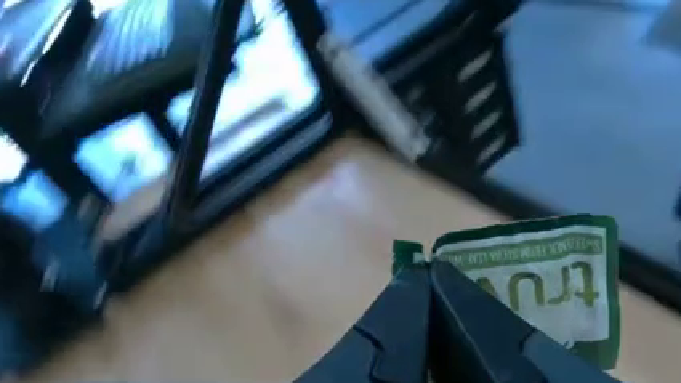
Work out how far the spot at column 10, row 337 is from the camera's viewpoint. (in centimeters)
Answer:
That's 47.8cm.
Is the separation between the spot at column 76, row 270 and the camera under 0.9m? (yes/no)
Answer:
Yes.
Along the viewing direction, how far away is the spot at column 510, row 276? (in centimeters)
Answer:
Roughly 10.5cm.
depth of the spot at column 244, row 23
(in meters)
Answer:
The depth is 0.481m.
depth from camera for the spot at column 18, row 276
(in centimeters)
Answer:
Depth: 45.8cm.
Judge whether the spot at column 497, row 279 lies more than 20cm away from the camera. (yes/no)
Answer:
No.
